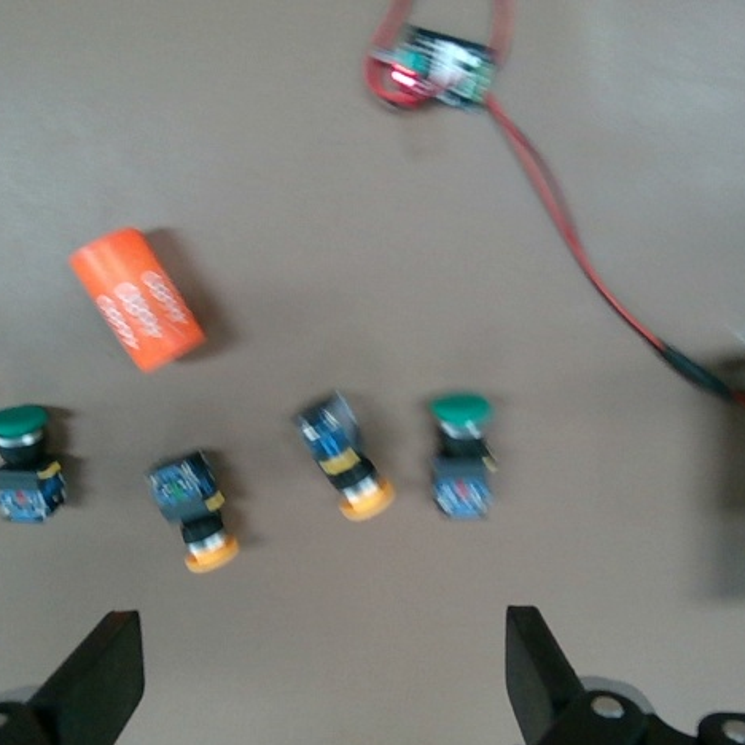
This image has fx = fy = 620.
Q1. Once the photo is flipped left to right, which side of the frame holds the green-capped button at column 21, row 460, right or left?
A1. right

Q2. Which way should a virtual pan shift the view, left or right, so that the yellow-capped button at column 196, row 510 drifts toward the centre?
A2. left

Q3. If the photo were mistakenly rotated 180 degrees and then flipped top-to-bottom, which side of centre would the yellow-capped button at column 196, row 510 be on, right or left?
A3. right

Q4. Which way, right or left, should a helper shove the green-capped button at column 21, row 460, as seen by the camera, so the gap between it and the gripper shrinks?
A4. right

